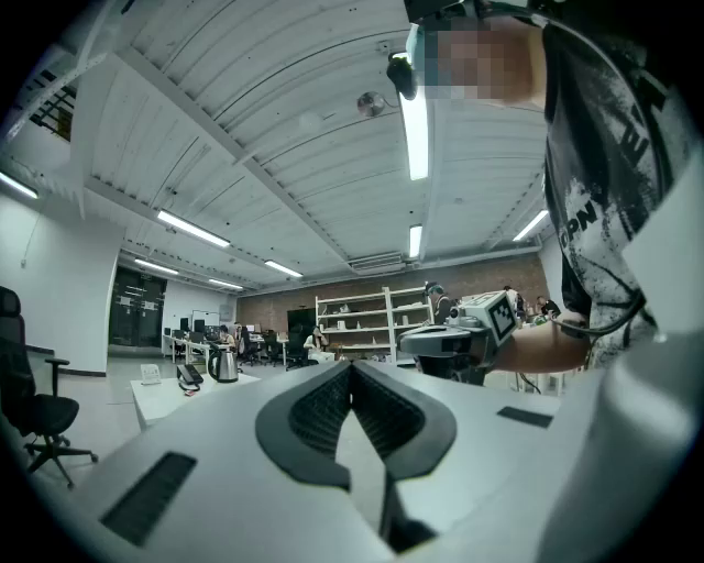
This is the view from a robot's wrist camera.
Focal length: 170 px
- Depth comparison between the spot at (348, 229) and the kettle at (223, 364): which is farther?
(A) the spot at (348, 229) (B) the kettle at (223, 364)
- (A) the spot at (348, 229)
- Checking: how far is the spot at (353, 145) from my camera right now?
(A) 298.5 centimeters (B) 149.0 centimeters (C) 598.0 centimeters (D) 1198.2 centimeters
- (B) 149.0 centimeters
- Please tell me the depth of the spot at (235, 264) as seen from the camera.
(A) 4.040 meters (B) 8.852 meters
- (A) 4.040 meters
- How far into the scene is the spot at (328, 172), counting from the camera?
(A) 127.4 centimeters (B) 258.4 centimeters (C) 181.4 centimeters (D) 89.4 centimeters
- (C) 181.4 centimeters
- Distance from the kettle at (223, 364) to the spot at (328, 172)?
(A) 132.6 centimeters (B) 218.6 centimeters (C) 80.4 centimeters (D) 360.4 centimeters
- (B) 218.6 centimeters
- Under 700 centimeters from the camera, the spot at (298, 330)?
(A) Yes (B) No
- (A) Yes
